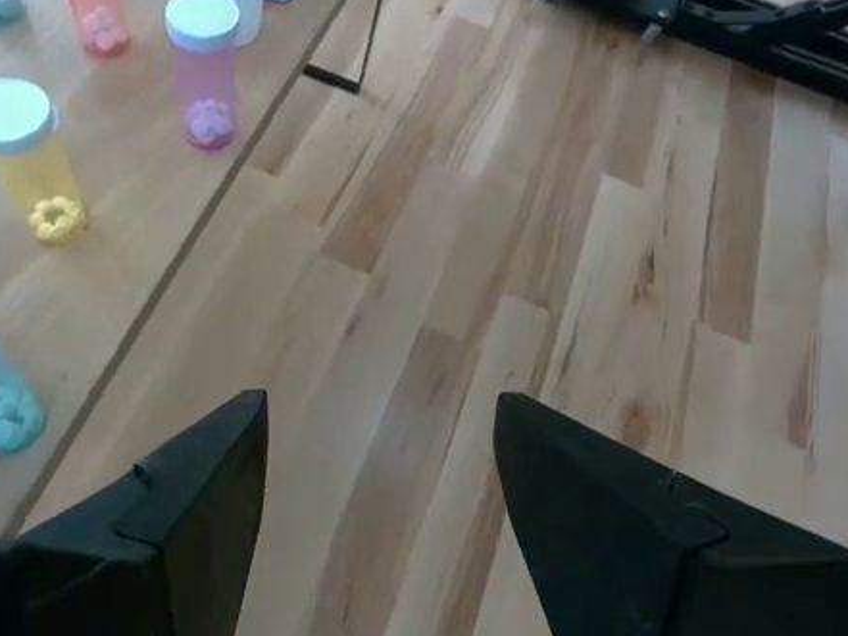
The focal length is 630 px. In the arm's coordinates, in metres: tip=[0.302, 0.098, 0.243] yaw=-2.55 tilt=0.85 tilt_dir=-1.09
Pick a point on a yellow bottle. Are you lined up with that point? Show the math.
Yellow bottle: at (10, 120)
Spot straight below the gripper: (302, 579)
Offset right in the picture ≈ -0.107 m
Offset up in the picture ≈ 0.110 m
Picture right, in the arm's axes = (cos(yaw), sin(yaw)) = (cos(-2.55), sin(-2.55)) = (-0.830, -0.558)
Picture up, in the arm's axes = (-sin(yaw), cos(yaw)) = (0.558, -0.830)
Move = offset right * picture right + offset up * picture up = -0.107 * (-0.830, -0.558) + 0.110 * (0.558, -0.830) = (0.150, -0.032) m
New position = tip + move = (0.302, 0.098) + (0.150, -0.032) = (0.452, 0.066) m
Length of the move = sqrt(0.150^2 + (-0.032)^2) = 0.153 m
Lined up (within 0.02 m)? 0.153 >= 0.02, so no
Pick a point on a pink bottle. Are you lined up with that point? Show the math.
Pink bottle: at (202, 10)
Spot straight below the gripper: (302, 579)
Offset right in the picture ≈ -0.053 m
Offset up in the picture ≈ 0.170 m
Picture right, in the arm's axes = (cos(yaw), sin(yaw)) = (cos(-2.55), sin(-2.55)) = (-0.830, -0.558)
Picture up, in the arm's axes = (-sin(yaw), cos(yaw)) = (0.558, -0.830)
Move = offset right * picture right + offset up * picture up = -0.053 * (-0.830, -0.558) + 0.170 * (0.558, -0.830) = (0.139, -0.112) m
New position = tip + move = (0.302, 0.098) + (0.139, -0.112) = (0.441, -0.014) m
Length of the move = sqrt(0.139^2 + (-0.112)^2) = 0.179 m
Lined up (within 0.02 m)? 0.179 >= 0.02, so no
